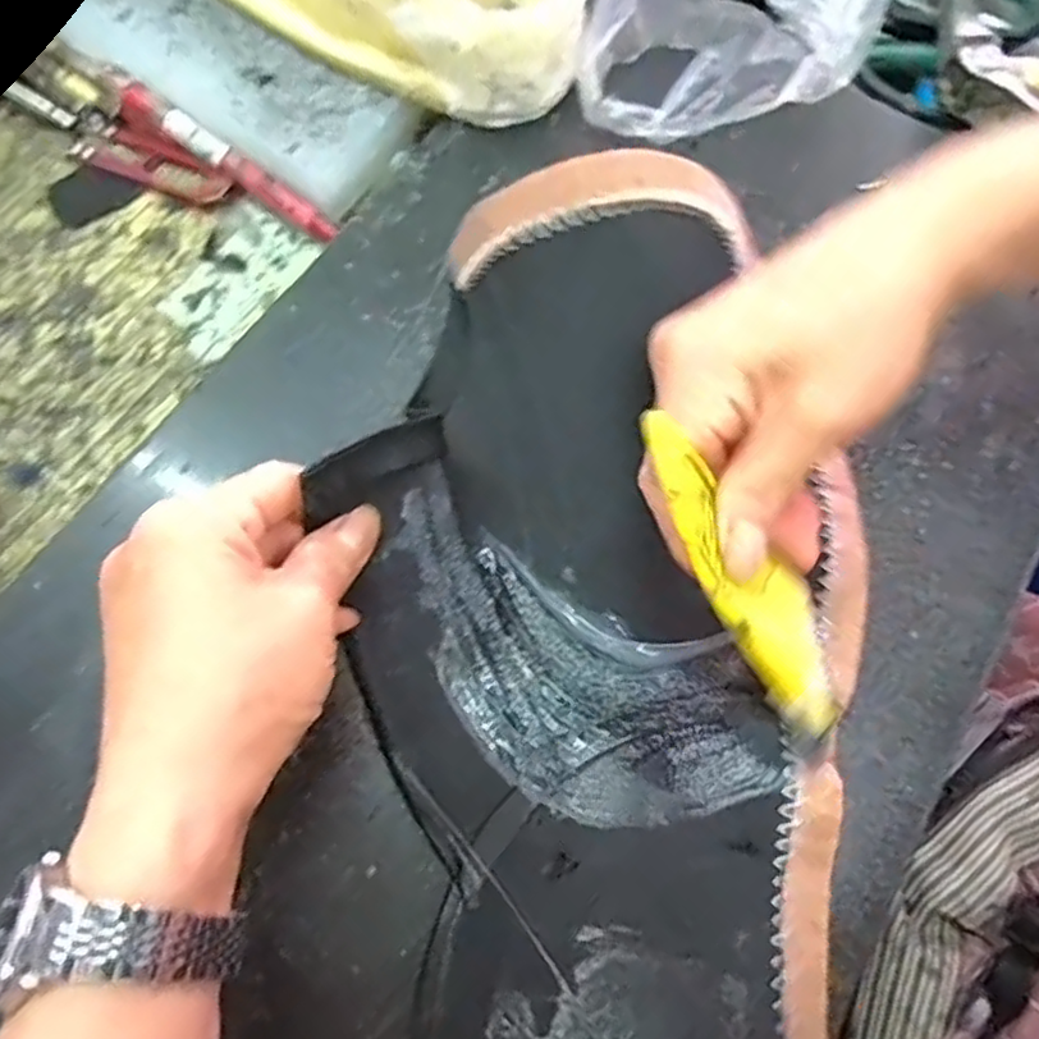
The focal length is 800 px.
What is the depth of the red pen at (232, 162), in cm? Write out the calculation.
Edges: (121, 93), (330, 240)
Actual size parallel to the image plane: about 11.7 cm
Size in pixels = sqrt((330 - 121)^2 + (240 - 93)^2) = 256 px
Distance = focal length * actual size / size in pixels = 800 * 11.7 / 256 = 36.6 cm
